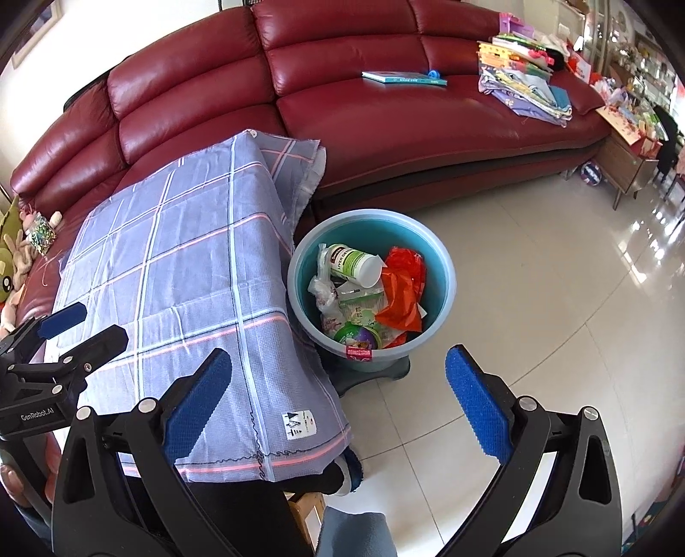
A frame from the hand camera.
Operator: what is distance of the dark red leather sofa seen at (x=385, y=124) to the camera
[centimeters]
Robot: Roughly 61.2 centimeters.
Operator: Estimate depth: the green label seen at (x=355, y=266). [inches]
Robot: Roughly 14.9 inches.
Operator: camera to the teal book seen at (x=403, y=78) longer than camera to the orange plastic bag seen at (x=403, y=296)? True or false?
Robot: True.
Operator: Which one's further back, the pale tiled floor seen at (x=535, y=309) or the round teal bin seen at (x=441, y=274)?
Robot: The pale tiled floor.
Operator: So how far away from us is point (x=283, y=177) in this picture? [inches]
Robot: Roughly 21.8 inches.
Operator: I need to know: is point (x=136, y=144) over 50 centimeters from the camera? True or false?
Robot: True.
